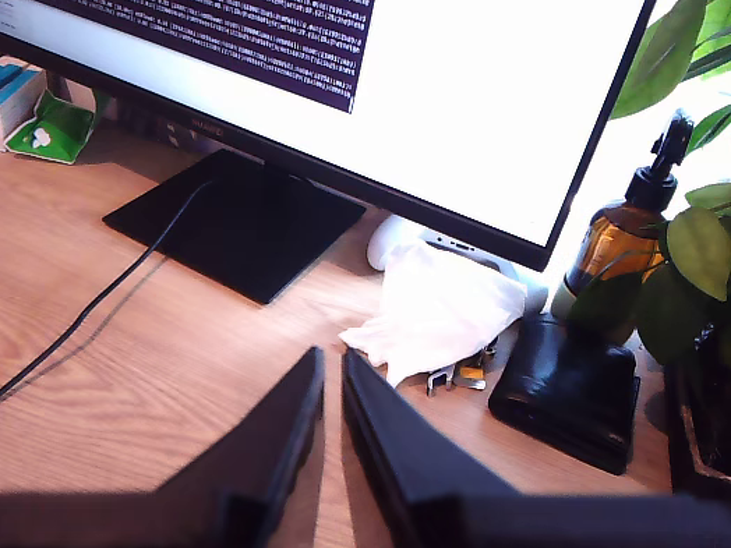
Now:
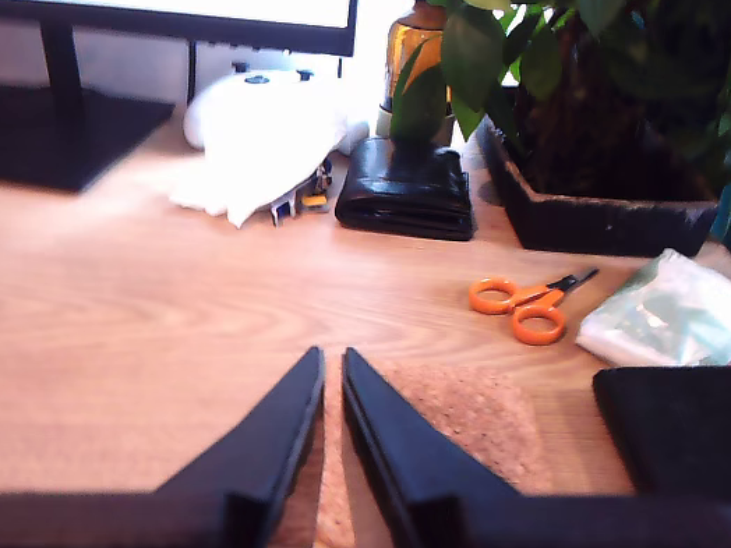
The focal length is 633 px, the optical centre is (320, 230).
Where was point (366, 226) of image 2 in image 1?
[516, 423]
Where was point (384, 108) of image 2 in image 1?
[568, 285]
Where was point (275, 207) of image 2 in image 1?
[432, 377]
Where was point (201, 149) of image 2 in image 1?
[380, 273]
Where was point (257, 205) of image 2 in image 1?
[416, 372]
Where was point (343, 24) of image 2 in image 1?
[543, 242]
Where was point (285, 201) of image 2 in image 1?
[443, 373]
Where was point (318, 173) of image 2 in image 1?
[482, 352]
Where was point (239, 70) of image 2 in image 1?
hidden
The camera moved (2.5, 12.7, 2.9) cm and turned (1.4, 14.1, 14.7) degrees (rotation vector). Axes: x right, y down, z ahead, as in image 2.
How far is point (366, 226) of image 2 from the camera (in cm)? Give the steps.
Same point in image 1: (516, 423)
Lens distortion: small
Corrected for the turn = (516, 423) rotated by (-1.4, -14.1, -14.7) degrees = (399, 395)
Disparity in y = 395 - 226 = 169 px
Pixels from centre = 395 - 230 = 165 px
Depth = (focal length * move down - pixels from centre * move ahead) / disparity = (633 * 12.7 - 165 * 2.9) / 169 = (8039.1 - 478.5) / 169 = 7560.6 / 169 = 44.7 cm
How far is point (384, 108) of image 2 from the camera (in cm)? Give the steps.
Same point in image 1: (568, 285)
Lens distortion: small
Corrected for the turn = (568, 285) rotated by (-1.4, -14.1, -14.7) degrees = (410, 255)
Disparity in y = 255 - 108 = 147 px
Pixels from centre = 255 - 230 = 25 px
Depth = (focal length * move down - pixels from centre * move ahead) / disparity = (633 * 12.7 - 25 * 2.9) / 147 = (8039.1 - 72.5) / 147 = 7966.6 / 147 = 54.2 cm
